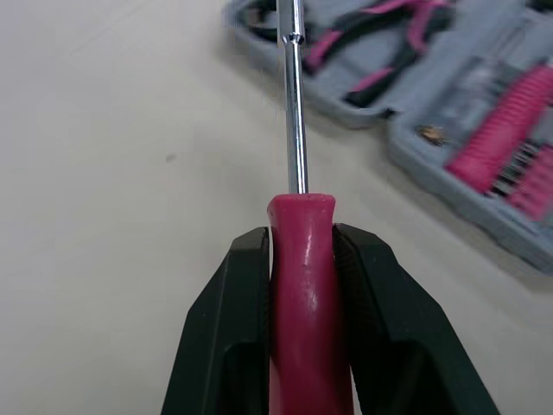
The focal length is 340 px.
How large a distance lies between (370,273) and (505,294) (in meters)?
0.126

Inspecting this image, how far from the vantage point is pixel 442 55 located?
203 mm

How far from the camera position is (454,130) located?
180 mm

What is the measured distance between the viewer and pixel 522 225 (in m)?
0.155

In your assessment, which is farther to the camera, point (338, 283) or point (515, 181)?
point (515, 181)

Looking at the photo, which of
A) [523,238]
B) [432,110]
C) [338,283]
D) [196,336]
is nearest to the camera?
[196,336]

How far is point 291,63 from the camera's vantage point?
0.102 meters

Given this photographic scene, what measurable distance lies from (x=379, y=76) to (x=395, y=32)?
45 mm

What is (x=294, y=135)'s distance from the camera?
10.0cm

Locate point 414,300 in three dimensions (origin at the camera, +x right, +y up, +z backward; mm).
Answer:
(25, -17, -61)

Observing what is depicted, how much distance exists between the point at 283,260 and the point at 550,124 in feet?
0.607

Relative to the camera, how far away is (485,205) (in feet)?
0.531

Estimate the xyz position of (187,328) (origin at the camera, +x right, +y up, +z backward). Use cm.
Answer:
(-1.6, -2.2, -6.1)

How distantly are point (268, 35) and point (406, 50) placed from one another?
87mm

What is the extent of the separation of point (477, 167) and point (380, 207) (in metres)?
0.054

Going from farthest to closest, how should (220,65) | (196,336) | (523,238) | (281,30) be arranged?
(220,65) > (523,238) > (281,30) > (196,336)

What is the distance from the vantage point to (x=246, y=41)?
218 mm

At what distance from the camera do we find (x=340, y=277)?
83mm

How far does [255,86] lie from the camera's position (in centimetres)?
20.7

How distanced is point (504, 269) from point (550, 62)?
13.2 cm

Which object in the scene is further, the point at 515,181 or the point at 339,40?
the point at 339,40

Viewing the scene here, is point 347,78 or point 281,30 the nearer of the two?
point 281,30

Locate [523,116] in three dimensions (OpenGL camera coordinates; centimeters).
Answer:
(13.5, 4.9, -18.3)
